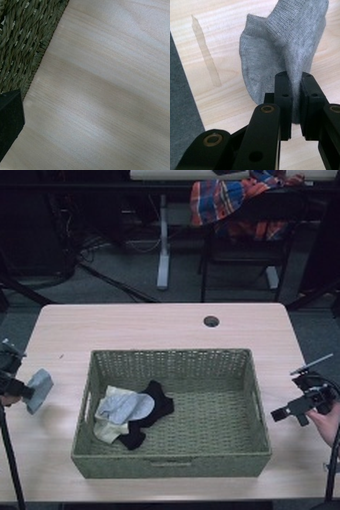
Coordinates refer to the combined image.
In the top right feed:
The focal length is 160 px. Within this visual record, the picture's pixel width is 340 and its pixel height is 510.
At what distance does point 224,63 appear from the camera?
200 millimetres

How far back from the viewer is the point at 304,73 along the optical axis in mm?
114

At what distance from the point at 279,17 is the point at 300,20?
0.014 m

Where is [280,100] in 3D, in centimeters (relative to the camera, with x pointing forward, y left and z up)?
(8.3, -1.4, -0.8)

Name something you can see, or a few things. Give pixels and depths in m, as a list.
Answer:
- grey sock [284,45]: 0.107 m

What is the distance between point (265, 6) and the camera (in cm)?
19.4

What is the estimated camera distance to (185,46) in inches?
8.07

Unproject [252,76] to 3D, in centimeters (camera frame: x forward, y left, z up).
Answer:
(14.9, 0.2, 0.8)

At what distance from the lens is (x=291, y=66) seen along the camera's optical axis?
0.100m

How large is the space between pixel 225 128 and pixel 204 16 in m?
0.136

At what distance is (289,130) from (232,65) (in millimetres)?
131

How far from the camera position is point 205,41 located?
20.2 cm

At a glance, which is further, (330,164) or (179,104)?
(179,104)

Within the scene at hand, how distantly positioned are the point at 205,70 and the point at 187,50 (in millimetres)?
32

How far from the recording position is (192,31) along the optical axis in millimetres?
204

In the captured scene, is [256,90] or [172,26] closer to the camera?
[256,90]

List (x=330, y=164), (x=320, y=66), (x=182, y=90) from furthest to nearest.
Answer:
1. (x=182, y=90)
2. (x=320, y=66)
3. (x=330, y=164)

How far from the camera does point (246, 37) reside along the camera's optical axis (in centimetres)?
13.9
